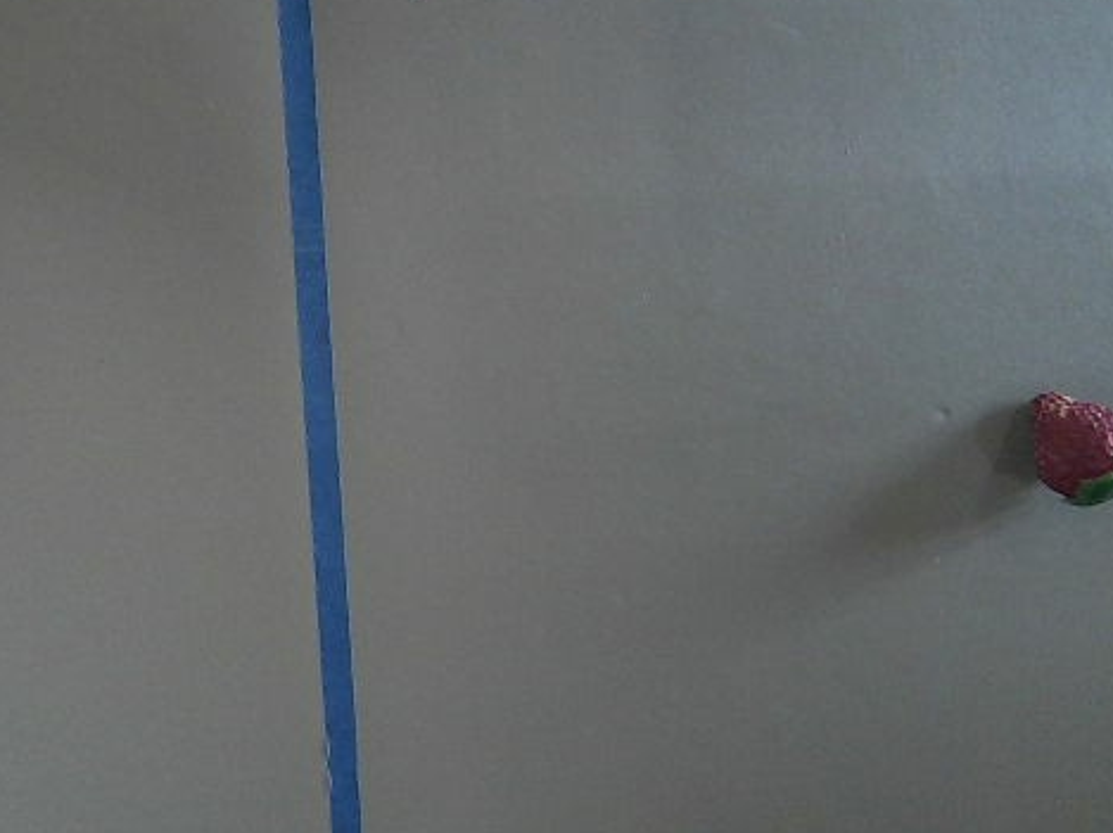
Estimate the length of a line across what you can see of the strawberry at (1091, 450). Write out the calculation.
Actual span: about 3.2 cm
Opposite edges: (1091, 404), (1091, 504)
Span in pixels = 504 - 404 = 100 px
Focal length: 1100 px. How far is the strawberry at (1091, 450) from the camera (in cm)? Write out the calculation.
Distance = focal length * actual span / span in pixels = 1100 * 3.2 / 100 = 35.2 cm
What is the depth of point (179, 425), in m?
0.343
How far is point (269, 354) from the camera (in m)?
0.343
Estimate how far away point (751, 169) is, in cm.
35.2
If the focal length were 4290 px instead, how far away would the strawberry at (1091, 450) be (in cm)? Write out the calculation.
Distance = focal length * actual span / span in pixels = 4290 * 3.2 / 100 = 137.3 cm
